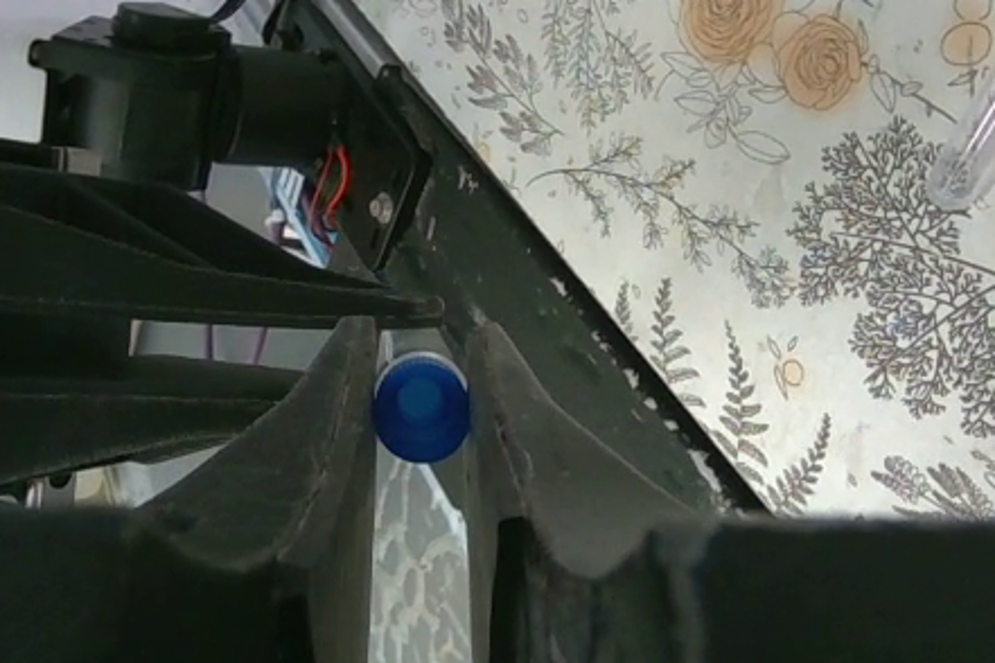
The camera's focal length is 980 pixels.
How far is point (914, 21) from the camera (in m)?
0.26
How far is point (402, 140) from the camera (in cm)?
45.7
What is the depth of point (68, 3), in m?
0.74
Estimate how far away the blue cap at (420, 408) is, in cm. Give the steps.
Physical size ~ 1.4 cm
Edges: (420, 352), (420, 461)
Size in pixels = 461 - 352 = 109 px
Depth = focal length * physical size / size in pixels = 980 * 1.4 / 109 = 12.6 cm
